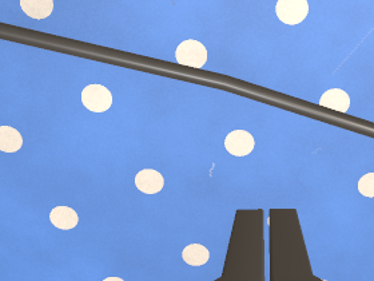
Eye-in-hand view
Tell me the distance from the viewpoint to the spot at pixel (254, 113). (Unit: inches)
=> 10.3 in.
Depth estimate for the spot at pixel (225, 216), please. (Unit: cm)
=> 28.5 cm.
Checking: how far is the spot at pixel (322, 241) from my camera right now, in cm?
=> 28.7 cm.
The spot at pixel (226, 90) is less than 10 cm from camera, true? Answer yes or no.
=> No.
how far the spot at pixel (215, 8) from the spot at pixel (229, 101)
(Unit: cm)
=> 3.6 cm.
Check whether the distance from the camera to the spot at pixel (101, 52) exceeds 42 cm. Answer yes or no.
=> No.
